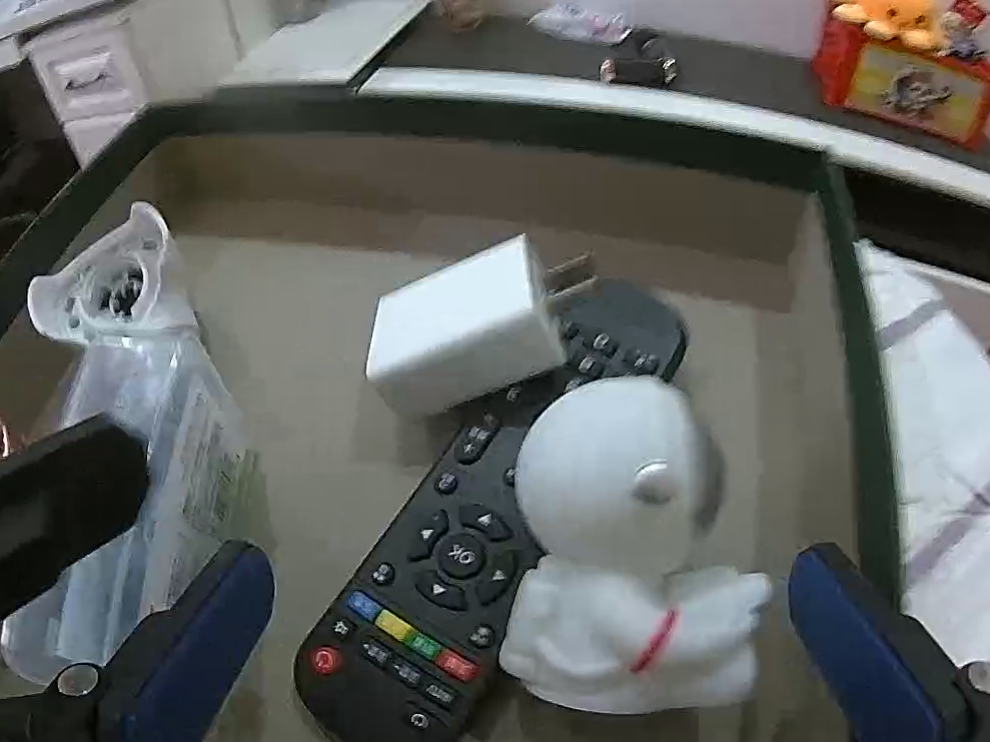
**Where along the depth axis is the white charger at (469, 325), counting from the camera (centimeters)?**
15.9 cm

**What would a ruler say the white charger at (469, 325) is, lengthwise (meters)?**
0.073 m

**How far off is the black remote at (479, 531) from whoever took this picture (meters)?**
0.147 m

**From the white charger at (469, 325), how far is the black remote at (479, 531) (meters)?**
0.052 m

